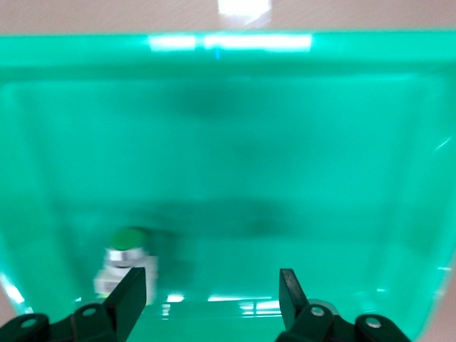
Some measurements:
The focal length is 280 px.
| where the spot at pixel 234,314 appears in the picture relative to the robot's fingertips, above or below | below |
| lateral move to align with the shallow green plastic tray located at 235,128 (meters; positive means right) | 0.014 |
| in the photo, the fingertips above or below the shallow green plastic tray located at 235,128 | below |
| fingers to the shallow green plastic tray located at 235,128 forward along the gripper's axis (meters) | 0.031 |
